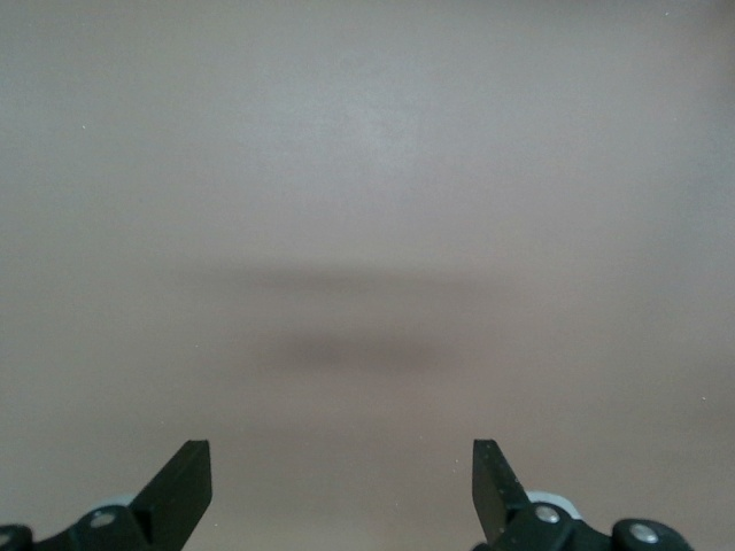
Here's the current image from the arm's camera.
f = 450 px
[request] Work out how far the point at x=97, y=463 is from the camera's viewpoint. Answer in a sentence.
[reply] The camera is separated from the point at x=97, y=463 by 58.7 centimeters.
